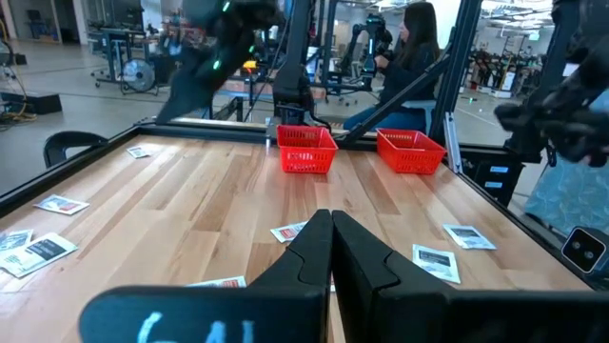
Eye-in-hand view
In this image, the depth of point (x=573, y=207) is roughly 208.1 cm.
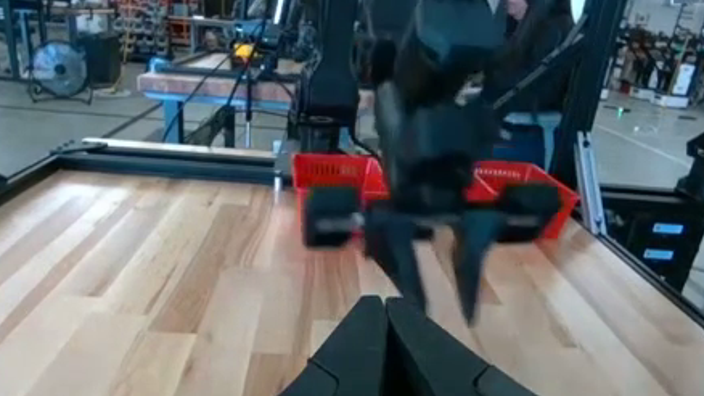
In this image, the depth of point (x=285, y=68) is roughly 179.6 cm.
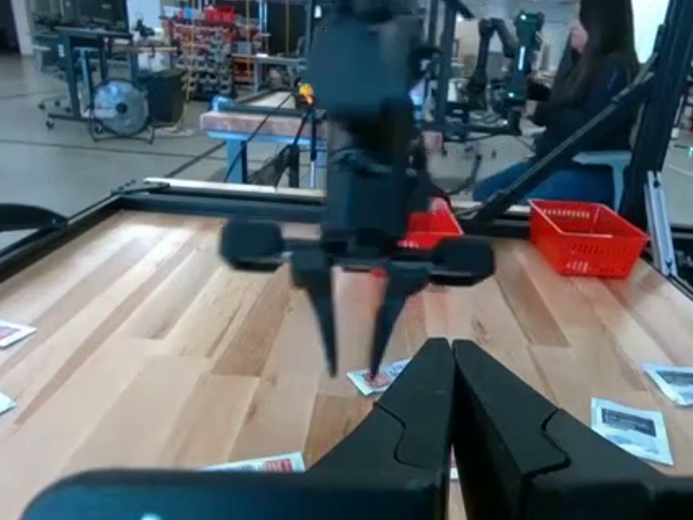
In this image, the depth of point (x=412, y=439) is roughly 6.3 cm.
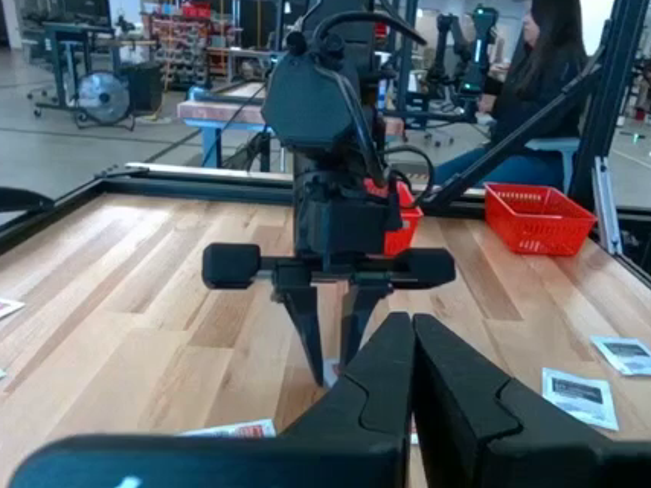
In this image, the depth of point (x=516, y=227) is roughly 61.1 cm.
